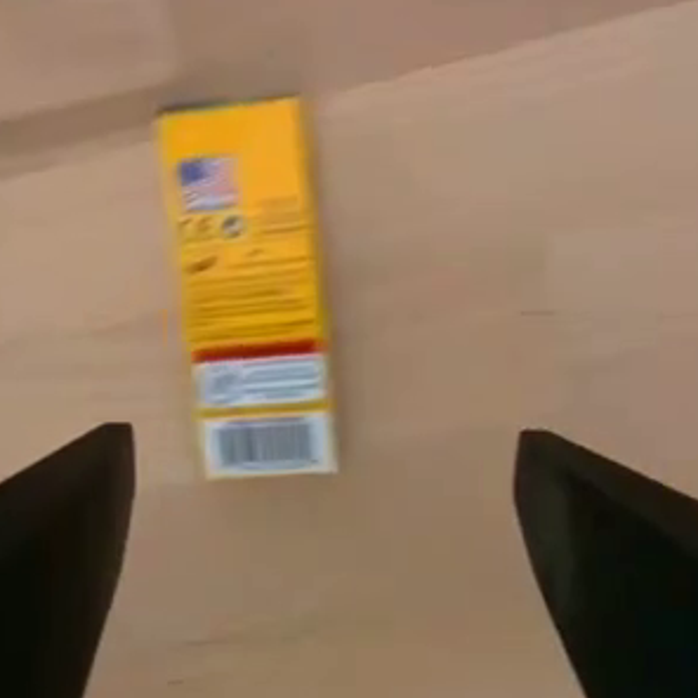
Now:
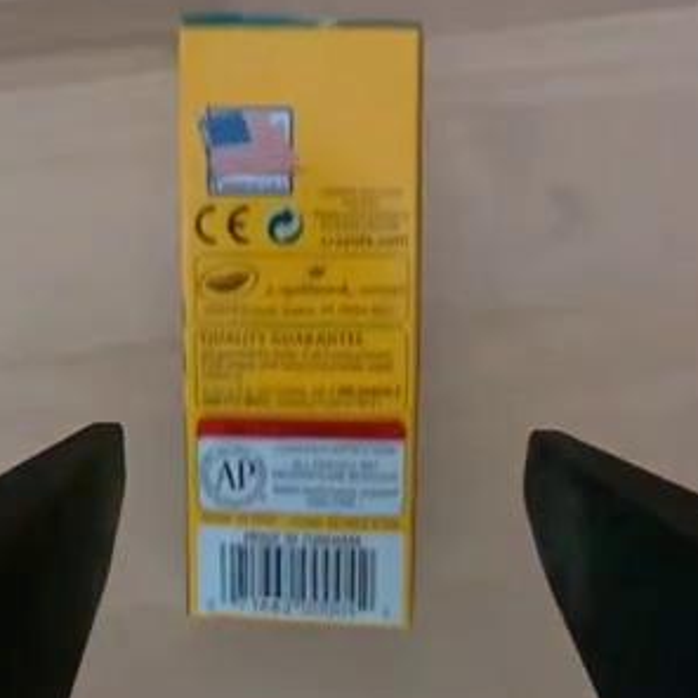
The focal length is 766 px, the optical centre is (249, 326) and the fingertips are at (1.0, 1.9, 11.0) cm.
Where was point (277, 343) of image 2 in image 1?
[234, 299]
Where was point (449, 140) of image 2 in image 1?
[335, 156]
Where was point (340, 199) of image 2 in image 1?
[262, 206]
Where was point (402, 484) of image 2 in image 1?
[322, 380]
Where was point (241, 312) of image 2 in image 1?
[212, 282]
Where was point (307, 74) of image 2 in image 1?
[233, 134]
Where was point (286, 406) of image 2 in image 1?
[245, 338]
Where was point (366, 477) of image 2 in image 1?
[300, 377]
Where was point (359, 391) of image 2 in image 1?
[289, 324]
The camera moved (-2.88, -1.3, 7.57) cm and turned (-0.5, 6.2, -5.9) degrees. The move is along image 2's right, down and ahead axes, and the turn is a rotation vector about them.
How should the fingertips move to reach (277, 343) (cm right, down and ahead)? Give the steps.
Match in image 1: (234, 299)
Lens distortion: small
With the camera's turn undone = (234, 299) rotated by (0.5, -6.2, 5.9) degrees = (154, 286)
Parallax in x = 154 - 277 = -123 px
Pixels from centre = 154 - 249 = -95 px
Depth = (focal length · move right - pixels from centre · move ahead) / parallax = (766 · (-2.88) - (-95) · 7.57) / (-123) = (-2206.08 - (-719.15)) / (-123) = -1486.93 / (-123) = 12.1 cm
Right of the camera = (x - centre x) · depth / focal length = (277 - 249) · 12.1 / 766 = 0.4 cm
Down from the camera = (y - centre y) · depth / focal length = (343 - 326) · 12.1 / 766 = 0.3 cm
Offset = (right, down, depth) - fingertips = (0.4, 0.3, 12.1) - (1.0, 1.9, 11.0) = (-0.6, -1.6, 1.1) cm
If I closed now, would that point be between the fingertips? no
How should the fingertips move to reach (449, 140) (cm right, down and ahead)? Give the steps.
Match in image 1: (335, 156)
Lens distortion: small
With the camera's turn undone = (335, 156) rotated by (0.5, -6.2, 5.9) degrees = (269, 156)
Parallax in x = 269 - 449 = -180 px
Pixels from centre = 269 - 249 = 20 px
Depth = (focal length · move right - pixels from centre · move ahead) / parallax = (766 · (-2.88) - 20 · 7.57) / (-180) = (-2206.08 - 151.4) / (-180) = -2357.48 / (-180) = 13.1 cm
Right of the camera = (x - centre x) · depth / focal length = (449 - 249) · 13.1 / 766 = 3.4 cm
Down from the camera = (y - centre y) · depth / focal length = (140 - 326) · 13.1 / 766 = -3.2 cm
Offset = (right, down, depth) - fingertips = (3.4, -3.2, 13.1) - (1.0, 1.9, 11.0) = (2.4, -5.1, 2.1) cm
If I closed now, would that point be between the fingertips? no
